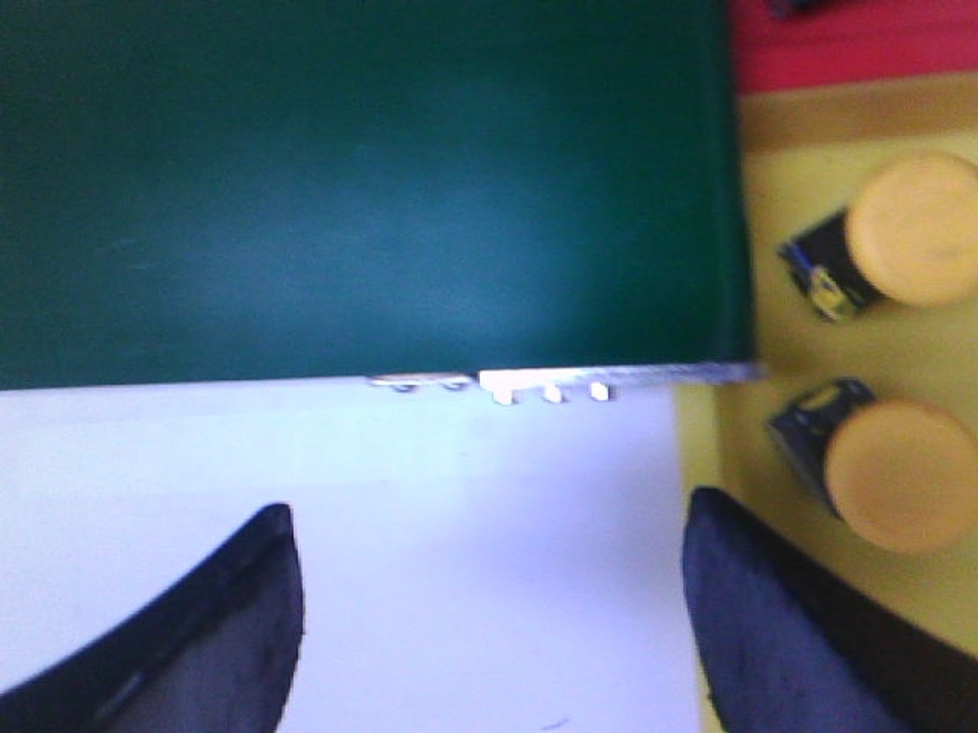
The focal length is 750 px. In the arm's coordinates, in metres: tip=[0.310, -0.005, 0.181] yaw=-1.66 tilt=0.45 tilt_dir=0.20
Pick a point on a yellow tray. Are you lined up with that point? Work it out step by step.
Yellow tray: pixel (813, 141)
Spot straight below the gripper: (560, 464)
Gap right in the image ≈ 0.092 m
Gap up in the image ≈ 0.114 m
Image right, in the arm's axes = (cos(yaw), sin(yaw)) = (cos(-1.66), sin(-1.66)) = (-0.089, -0.996)
Image up, in the arm's axes = (-sin(yaw), cos(yaw)) = (0.996, -0.089)
Move = gap right × image right + gap up × image up = 0.092 × (-0.089, -0.996) + 0.114 × (0.996, -0.089) = (0.105, -0.102) m
Goal = tip + move = (0.310, -0.005) + (0.105, -0.102) = (0.415, -0.107) m
Length of the move = √(0.105² + (-0.102)²) = 0.146 m
Lined up (within 0.02 m)? 0.146 ≥ 0.02, so no
